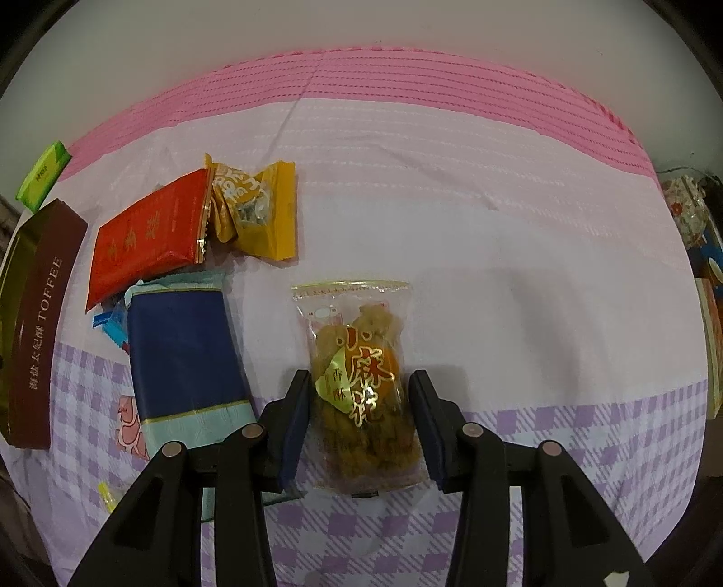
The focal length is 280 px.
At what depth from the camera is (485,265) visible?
0.130 meters

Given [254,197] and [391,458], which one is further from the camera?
[254,197]

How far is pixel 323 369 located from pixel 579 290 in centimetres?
14.5

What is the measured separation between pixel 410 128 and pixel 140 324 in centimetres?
20.2

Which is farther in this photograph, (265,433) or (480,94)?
(480,94)

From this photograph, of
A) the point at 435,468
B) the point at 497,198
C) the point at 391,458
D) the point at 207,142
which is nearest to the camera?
the point at 435,468

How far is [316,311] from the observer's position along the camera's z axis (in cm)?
11.9

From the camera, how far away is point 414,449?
0.098m

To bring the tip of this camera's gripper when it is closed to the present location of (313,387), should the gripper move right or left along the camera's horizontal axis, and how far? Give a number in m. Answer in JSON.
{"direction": "left", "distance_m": 0.019}

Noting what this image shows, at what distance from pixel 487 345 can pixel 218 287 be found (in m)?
0.128

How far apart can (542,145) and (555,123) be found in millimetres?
69

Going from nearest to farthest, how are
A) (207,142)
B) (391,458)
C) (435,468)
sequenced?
(435,468), (391,458), (207,142)

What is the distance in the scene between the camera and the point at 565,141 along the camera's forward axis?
0.171 meters

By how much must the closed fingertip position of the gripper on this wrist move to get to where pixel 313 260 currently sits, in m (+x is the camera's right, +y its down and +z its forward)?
(-0.023, -0.060, 0.004)

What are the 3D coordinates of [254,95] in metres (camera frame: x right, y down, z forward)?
(-0.102, -0.206, 0.199)

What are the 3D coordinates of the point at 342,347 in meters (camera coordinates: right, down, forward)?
(-0.007, 0.015, 0.107)

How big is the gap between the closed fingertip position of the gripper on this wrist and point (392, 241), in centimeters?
7.1

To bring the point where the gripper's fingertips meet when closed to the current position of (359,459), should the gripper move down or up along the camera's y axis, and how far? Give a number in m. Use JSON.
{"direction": "down", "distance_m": 0.020}

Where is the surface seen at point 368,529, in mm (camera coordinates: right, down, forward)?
(4, 96, 92)

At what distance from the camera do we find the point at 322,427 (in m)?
0.098

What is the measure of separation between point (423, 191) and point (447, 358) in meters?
0.093

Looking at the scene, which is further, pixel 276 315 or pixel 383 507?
pixel 276 315

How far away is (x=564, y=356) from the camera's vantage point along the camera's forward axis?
0.367 feet

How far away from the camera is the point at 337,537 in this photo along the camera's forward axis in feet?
0.299

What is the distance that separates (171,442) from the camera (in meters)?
0.063

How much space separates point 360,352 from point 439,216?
8.6 cm

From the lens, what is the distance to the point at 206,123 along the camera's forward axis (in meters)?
0.189
